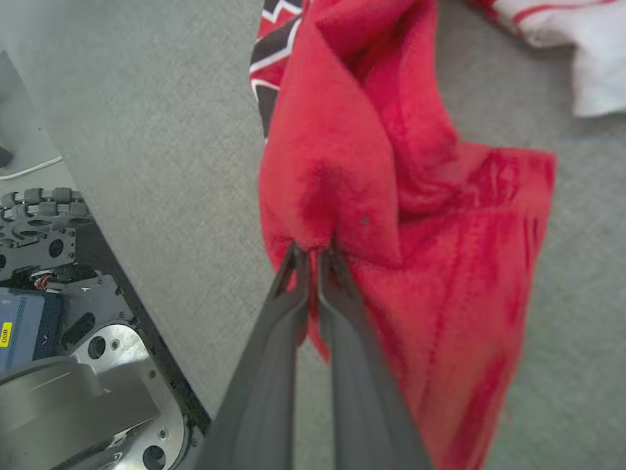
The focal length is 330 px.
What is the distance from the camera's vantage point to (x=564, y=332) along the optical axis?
0.105 metres

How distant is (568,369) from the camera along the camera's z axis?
10.4 centimetres

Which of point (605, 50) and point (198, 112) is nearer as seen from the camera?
point (605, 50)

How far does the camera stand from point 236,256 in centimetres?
14.4

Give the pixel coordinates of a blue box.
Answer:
[30, 314]

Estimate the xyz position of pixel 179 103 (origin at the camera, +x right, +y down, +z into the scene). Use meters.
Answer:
(-0.068, -0.066, 0.161)

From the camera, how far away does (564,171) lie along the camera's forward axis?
0.111m

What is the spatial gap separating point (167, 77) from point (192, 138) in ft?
0.131

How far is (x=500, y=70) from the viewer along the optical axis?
0.121 m

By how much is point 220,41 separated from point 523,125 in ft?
0.465

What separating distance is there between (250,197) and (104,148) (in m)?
0.099

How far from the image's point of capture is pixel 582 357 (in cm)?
10.3

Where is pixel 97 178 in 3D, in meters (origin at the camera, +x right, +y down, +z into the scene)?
(-0.119, -0.031, 0.174)

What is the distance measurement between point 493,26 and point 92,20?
22.2cm

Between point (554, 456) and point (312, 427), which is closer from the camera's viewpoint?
point (554, 456)

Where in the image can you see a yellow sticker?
[6, 335]

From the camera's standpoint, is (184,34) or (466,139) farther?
(184,34)

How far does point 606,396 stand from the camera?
10.0 centimetres

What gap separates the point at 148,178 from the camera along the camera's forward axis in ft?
0.532
